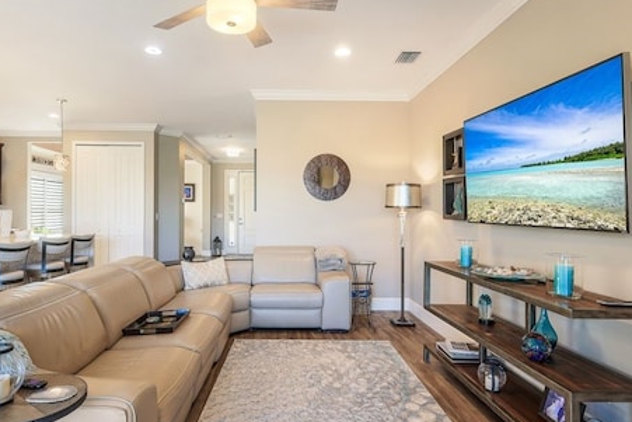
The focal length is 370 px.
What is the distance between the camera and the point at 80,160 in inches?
243

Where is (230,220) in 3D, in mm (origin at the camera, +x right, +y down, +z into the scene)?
(-2465, 281, 10224)

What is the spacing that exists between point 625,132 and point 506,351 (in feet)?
4.10

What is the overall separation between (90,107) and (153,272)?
3.43m

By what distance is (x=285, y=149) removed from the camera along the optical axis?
192 inches

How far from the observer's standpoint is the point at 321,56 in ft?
12.2

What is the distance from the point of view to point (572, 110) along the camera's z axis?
215 centimetres

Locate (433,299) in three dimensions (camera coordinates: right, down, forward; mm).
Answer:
(1265, 977, 4241)

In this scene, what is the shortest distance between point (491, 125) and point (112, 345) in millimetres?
3053

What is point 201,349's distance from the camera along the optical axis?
90.0 inches

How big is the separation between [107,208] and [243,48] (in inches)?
173

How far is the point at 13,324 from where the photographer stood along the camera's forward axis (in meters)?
1.54

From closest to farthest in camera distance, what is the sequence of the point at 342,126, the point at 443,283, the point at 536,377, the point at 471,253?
the point at 536,377
the point at 471,253
the point at 443,283
the point at 342,126

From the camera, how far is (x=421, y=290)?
4.53 meters

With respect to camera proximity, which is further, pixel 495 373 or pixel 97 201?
pixel 97 201

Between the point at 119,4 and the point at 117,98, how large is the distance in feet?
8.55

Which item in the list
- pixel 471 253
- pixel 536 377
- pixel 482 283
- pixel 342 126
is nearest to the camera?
pixel 536 377

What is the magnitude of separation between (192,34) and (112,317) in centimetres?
240

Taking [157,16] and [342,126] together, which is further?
[342,126]

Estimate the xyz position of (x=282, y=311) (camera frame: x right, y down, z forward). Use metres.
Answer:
(-0.39, 1.09, 3.96)

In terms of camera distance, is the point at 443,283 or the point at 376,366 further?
the point at 443,283

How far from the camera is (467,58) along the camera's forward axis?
352 centimetres

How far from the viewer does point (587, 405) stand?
222 centimetres
